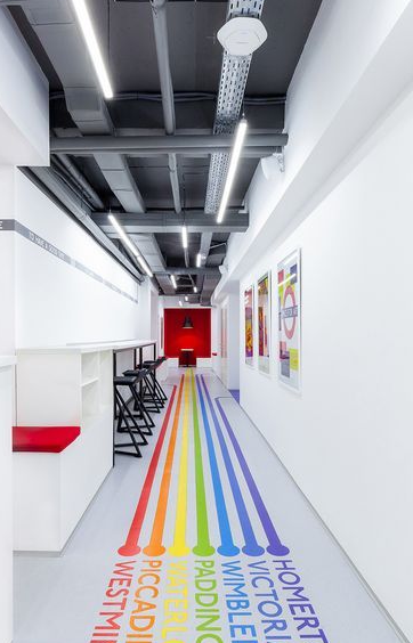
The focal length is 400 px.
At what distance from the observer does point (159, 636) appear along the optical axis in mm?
1890

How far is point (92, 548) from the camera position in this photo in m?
2.71

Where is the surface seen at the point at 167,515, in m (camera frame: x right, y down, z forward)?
(-0.34, 1.66, 3.29)

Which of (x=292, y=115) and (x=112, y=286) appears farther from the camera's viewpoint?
(x=112, y=286)

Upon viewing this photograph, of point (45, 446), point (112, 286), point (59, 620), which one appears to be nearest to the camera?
point (59, 620)

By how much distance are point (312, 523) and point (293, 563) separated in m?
0.64

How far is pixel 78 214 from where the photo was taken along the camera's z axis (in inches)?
212

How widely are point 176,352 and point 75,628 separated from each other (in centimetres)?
1857

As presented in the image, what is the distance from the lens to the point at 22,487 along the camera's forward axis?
2.67 m

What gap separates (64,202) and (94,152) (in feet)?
4.03

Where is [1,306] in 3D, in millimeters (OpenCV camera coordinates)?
(-1834, -132, 3521)

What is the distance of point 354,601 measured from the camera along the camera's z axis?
221cm

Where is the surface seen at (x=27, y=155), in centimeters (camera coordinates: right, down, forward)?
(-152, -140, 343)

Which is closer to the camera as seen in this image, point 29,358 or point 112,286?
point 29,358

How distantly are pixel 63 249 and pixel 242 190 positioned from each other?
9.82 feet

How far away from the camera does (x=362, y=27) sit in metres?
2.14

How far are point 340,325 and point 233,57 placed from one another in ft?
6.58

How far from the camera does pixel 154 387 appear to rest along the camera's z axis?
8.85 metres

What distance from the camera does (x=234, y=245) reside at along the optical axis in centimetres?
824

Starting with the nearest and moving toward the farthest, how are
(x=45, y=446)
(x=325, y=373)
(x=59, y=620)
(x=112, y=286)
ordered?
(x=59, y=620), (x=45, y=446), (x=325, y=373), (x=112, y=286)

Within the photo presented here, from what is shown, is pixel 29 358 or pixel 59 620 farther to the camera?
pixel 29 358

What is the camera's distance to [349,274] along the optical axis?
2817 millimetres

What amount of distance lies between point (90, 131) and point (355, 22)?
7.86ft
